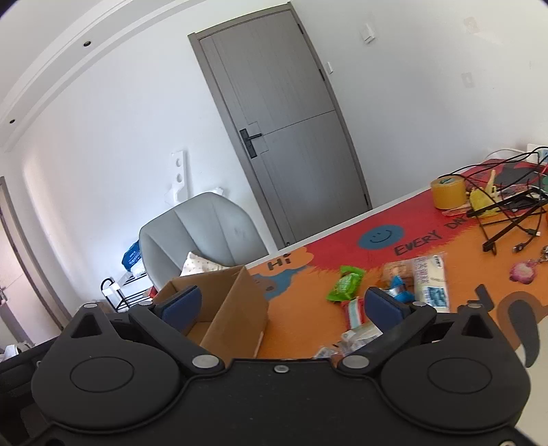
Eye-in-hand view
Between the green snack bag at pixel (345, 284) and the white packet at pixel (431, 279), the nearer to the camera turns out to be the white packet.
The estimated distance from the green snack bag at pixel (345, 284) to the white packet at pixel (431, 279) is 0.120 meters.
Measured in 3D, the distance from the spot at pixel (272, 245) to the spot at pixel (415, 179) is 1.196 meters.
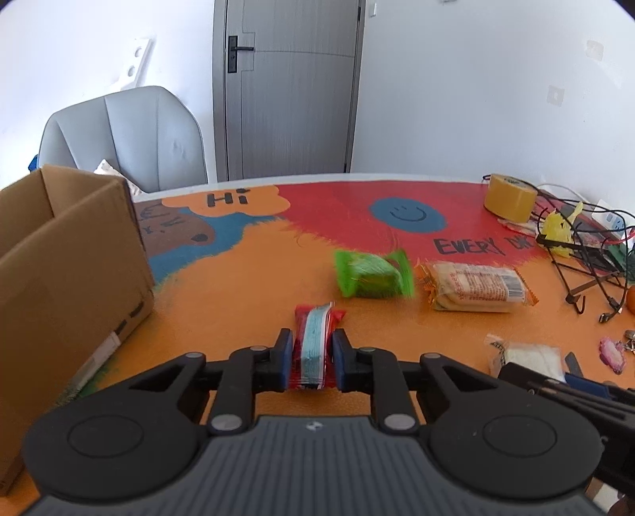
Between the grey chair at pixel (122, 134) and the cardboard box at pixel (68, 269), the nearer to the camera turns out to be the cardboard box.
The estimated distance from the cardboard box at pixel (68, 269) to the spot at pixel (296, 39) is 1.703 meters.
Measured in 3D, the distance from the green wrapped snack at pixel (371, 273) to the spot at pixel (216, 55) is 1.614 meters.
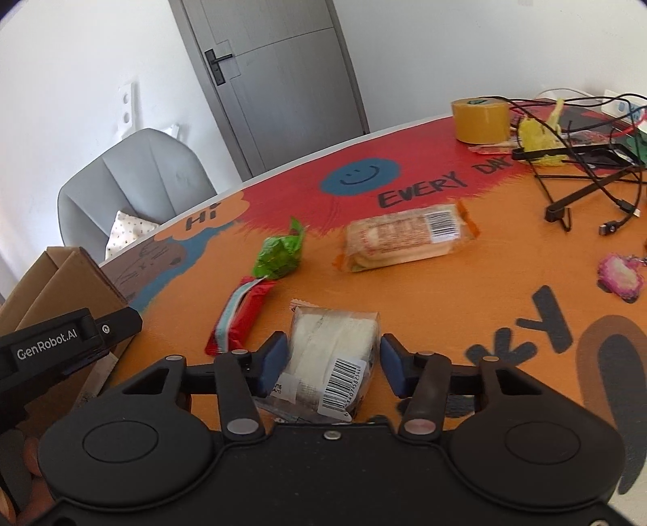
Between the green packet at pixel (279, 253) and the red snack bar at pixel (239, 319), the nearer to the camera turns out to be the red snack bar.
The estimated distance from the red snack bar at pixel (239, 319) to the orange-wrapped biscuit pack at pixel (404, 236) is 0.119 meters.
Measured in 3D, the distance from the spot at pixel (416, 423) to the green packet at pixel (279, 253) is 0.172 meters.
